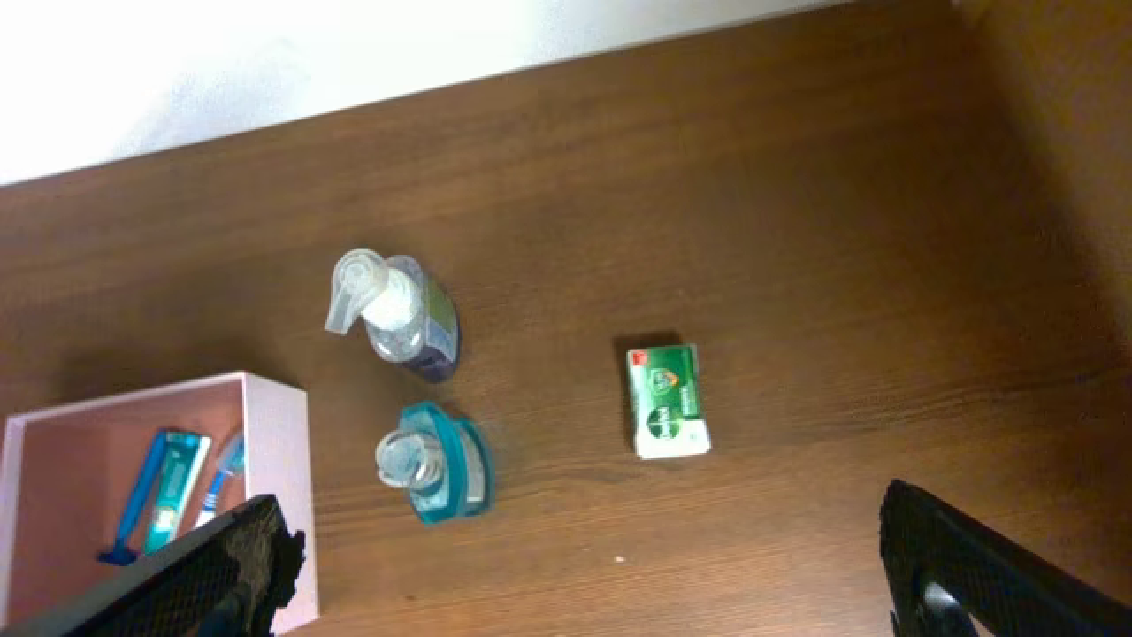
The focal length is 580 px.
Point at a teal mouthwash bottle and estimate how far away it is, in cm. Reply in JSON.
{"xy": [434, 460], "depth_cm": 32.9}
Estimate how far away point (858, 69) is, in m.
0.568
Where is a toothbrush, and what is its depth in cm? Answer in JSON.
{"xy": [230, 468], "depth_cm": 50.1}
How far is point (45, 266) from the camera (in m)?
0.590
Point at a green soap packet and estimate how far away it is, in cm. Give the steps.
Pixel: (669, 436)
Opposite edges: (663, 348), (673, 455)
Apparent span = sqrt((673 - 663)^2 + (455 - 348)^2) = 107 px
Real span ≈ 8.6 cm
Distance = focal length * real span / apparent span = 580 * 8.6 / 107 = 46.6 cm
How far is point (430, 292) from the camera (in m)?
0.437
